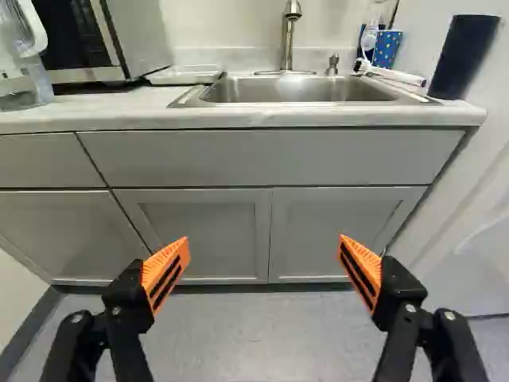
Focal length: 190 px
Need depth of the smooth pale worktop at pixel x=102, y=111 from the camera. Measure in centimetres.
Approx. 41 cm.
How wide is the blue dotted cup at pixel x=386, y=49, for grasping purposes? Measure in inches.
Approx. 3 in.
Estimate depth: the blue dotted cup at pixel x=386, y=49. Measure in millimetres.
Approx. 683 mm.
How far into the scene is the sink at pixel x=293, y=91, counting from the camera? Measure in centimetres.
Approx. 79 cm.
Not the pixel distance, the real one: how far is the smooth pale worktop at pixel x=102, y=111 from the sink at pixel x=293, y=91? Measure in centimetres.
Approx. 66 cm.
